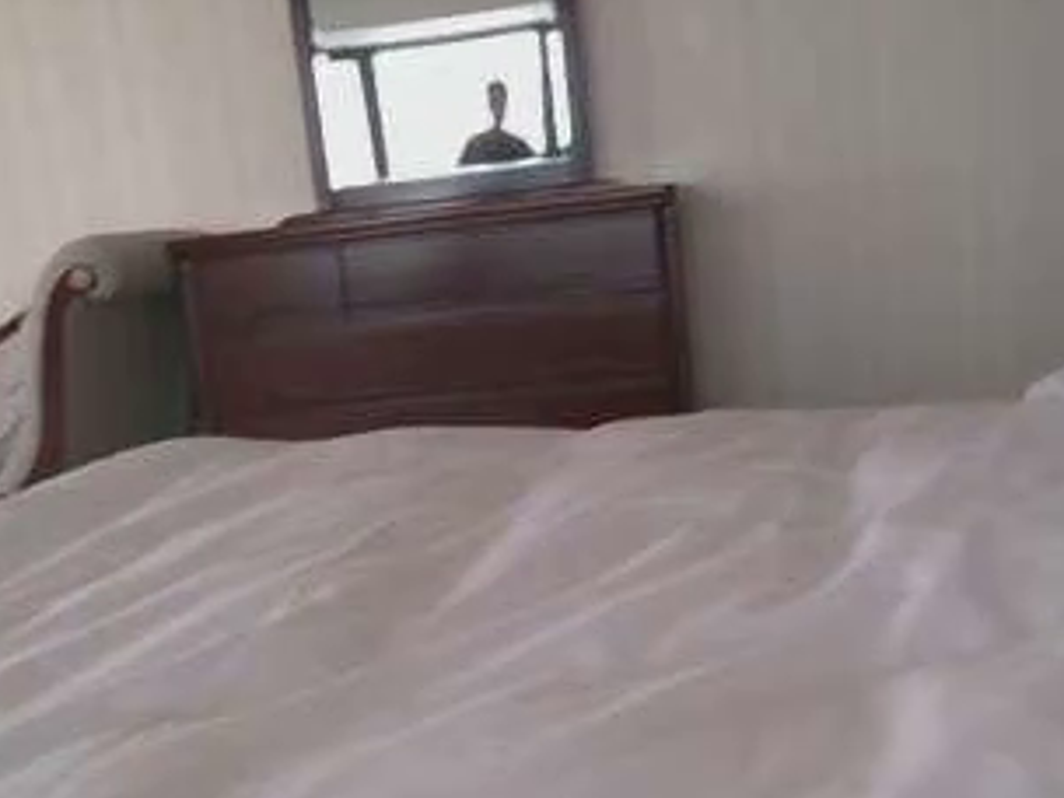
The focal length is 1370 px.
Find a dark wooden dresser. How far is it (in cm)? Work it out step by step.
Position in the image: (516, 306)
Edge pixels: (194, 350), (681, 294)
Span in the image = √((681 − 194)² + (350 − 294)²) = 490 px
Real span ≈ 112.7 cm
Distance from the camera = focal length × real span / span in the image = 1370 × 112.7 / 490 = 315.1 cm
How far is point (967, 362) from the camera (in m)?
3.427
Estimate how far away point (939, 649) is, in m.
0.701
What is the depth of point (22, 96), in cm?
356.2
